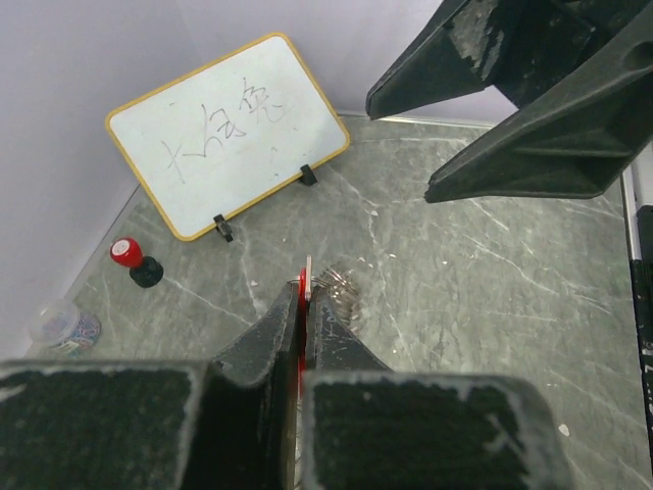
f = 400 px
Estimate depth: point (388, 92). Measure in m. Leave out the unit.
0.192
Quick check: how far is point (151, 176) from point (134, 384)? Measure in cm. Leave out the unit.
57.9
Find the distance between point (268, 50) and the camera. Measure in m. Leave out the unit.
0.604
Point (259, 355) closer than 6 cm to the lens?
No
